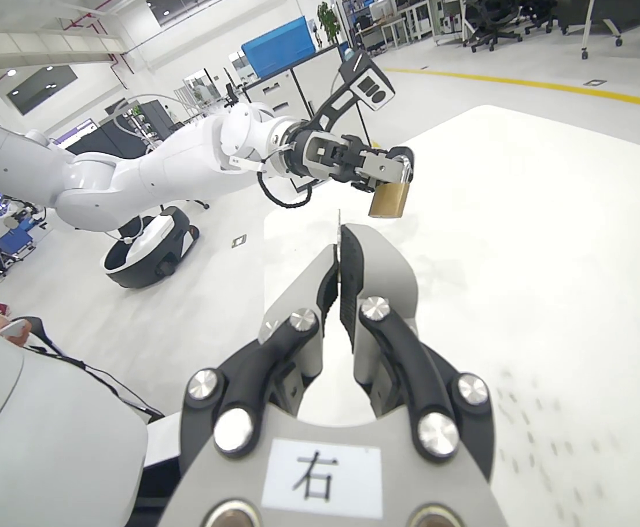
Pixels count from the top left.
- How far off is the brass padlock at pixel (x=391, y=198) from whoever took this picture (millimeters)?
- about 266 mm
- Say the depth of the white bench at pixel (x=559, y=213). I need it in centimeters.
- about 31.4 cm
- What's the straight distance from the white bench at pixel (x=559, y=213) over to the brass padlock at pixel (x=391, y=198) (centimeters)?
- about 22.3 cm
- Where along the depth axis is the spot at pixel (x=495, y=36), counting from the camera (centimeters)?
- about 320.6 cm
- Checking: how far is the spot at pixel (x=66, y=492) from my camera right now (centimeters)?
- about 28.8 cm
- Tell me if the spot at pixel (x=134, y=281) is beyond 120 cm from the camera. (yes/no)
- yes
